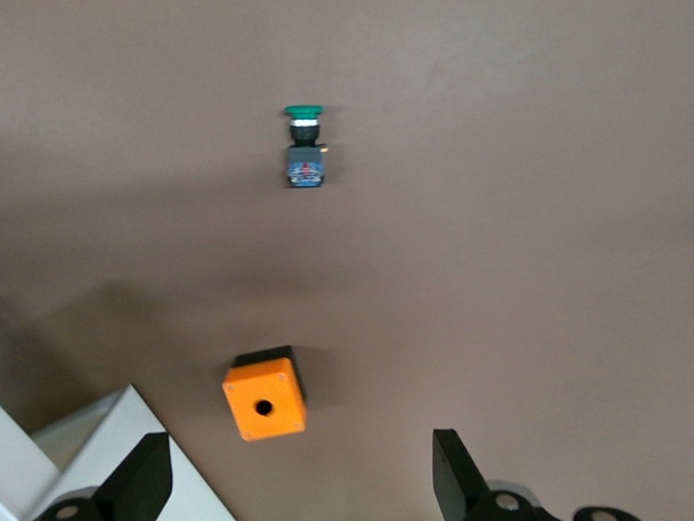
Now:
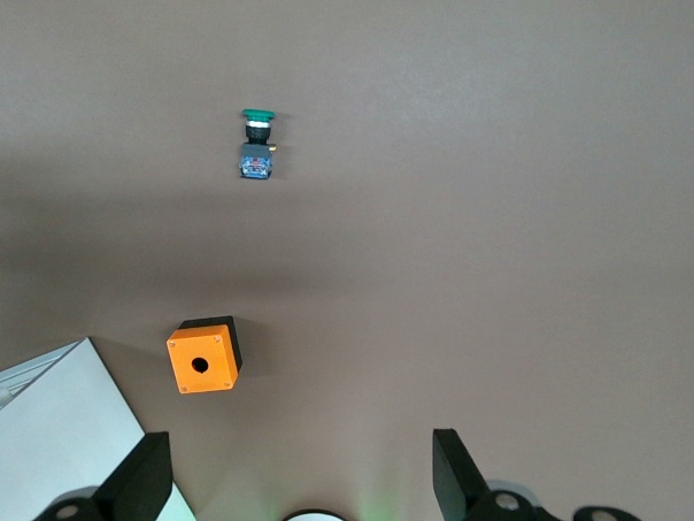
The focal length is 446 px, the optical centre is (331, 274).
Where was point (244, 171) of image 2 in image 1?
[293, 181]
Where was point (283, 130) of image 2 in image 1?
[333, 126]
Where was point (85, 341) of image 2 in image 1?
[130, 389]
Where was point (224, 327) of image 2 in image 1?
[285, 361]
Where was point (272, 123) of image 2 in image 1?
[321, 119]
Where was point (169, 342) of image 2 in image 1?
[225, 385]
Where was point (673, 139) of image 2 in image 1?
out of view
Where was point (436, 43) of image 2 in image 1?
out of view
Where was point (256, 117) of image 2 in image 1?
[302, 115]
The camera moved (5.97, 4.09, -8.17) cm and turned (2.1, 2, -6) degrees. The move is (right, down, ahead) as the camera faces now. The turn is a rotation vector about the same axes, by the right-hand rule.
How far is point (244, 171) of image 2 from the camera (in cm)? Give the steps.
In image 1: (293, 181)
Lens distortion: small
With the camera's turn undone = (293, 181) rotated by (-2.1, -2, 6) degrees = (287, 193)
Parallax in x = 287 - 244 = 43 px
Pixels from centre = 287 - 331 = -44 px
Depth = (focal length · move right - pixels from centre · move ahead) / parallax = (446 · 5.97 - (-44) · (-8.17)) / 43 = (2662.62 - 359.48) / 43 = 2303.14 / 43 = 53.6 cm
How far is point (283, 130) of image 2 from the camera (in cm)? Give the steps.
In image 1: (333, 126)
Lens distortion: small
With the camera's turn undone = (333, 126) rotated by (-2.1, -2, 6) degrees = (332, 144)
Parallax in x = 332 - 283 = 49 px
Pixels from centre = 332 - 331 = 1 px
Depth = (focal length · move right - pixels from centre · move ahead) / parallax = (446 · 5.97 - 1 · (-8.17)) / 49 = (2662.62 - (-8.17)) / 49 = 2670.79 / 49 = 54.5 cm
